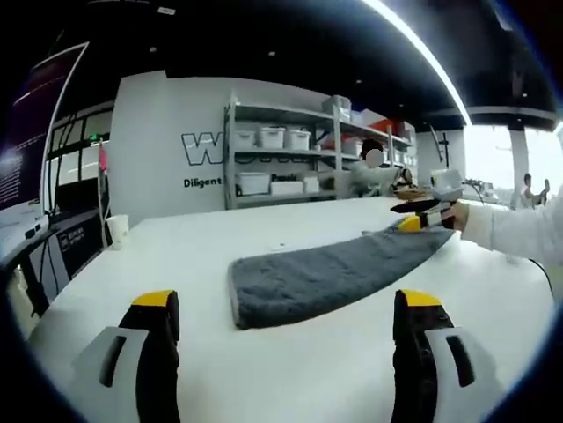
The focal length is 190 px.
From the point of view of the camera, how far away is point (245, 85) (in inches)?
94.81

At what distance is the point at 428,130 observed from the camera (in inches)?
170.72

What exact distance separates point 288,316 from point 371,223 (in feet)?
1.653

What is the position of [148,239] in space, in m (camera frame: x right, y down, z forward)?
(-0.417, 0.085, 0.451)

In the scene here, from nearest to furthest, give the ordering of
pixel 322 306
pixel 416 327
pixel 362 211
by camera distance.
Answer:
pixel 416 327, pixel 322 306, pixel 362 211

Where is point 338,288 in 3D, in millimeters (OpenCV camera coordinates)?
(68, 100, 220)

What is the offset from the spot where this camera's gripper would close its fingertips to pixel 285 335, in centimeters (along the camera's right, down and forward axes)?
(0.3, 7.3, 3.2)

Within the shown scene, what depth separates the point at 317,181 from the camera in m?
2.745

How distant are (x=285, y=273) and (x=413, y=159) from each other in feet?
16.314

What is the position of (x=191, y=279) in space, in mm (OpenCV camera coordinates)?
(-152, 111, 260)

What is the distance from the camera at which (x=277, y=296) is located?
205 millimetres

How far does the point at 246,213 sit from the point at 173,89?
8.158ft

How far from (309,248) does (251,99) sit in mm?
2843

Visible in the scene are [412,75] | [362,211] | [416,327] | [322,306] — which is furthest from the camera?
[412,75]

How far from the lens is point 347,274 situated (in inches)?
9.95

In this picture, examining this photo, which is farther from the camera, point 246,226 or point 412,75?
point 412,75

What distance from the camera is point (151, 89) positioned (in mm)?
1688

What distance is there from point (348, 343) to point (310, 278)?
0.121m

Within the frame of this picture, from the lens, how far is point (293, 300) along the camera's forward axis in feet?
0.646

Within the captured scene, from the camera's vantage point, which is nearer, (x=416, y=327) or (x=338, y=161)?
(x=416, y=327)

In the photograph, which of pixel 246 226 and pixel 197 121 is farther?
pixel 197 121

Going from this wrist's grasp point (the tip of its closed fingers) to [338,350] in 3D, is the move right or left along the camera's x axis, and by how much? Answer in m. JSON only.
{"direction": "right", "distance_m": 0.051}

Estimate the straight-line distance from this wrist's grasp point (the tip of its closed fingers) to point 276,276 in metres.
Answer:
0.141

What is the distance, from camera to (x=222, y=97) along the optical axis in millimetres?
2283

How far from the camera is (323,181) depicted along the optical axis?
296.9 centimetres

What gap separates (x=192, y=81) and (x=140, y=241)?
2.717m

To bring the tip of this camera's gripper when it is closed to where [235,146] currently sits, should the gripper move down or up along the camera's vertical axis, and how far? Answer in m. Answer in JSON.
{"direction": "up", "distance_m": 0.813}
